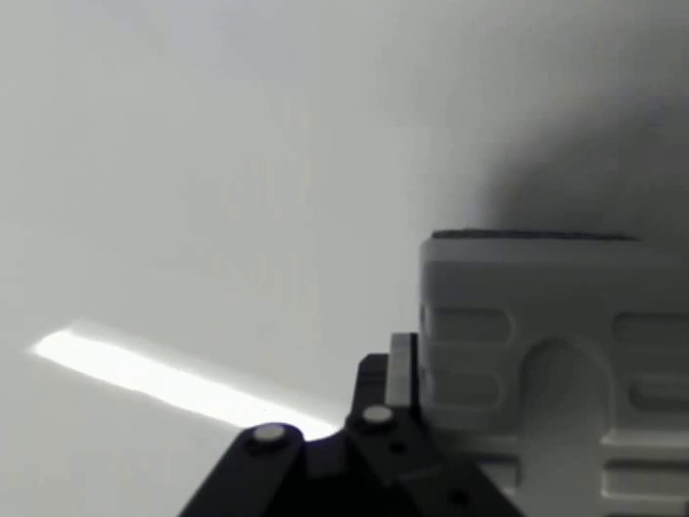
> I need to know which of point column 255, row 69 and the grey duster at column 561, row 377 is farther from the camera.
point column 255, row 69
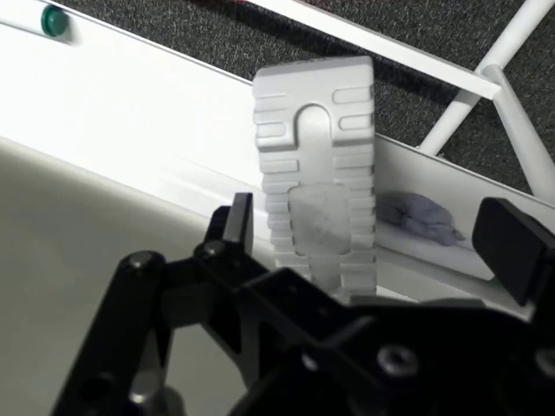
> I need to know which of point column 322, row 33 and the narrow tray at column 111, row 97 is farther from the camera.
point column 322, row 33
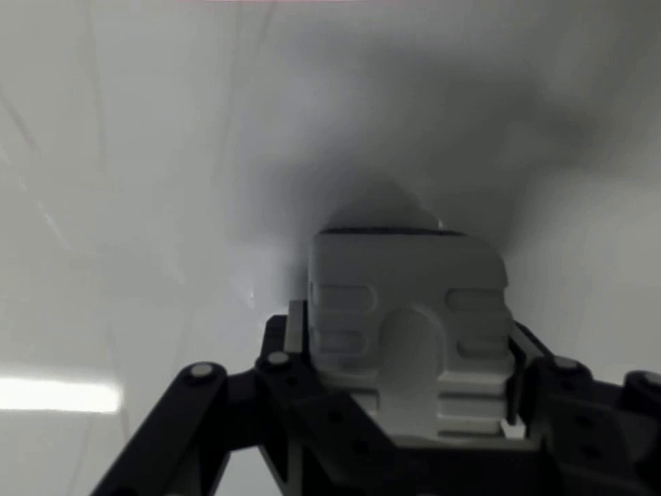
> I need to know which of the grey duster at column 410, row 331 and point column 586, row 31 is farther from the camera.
point column 586, row 31
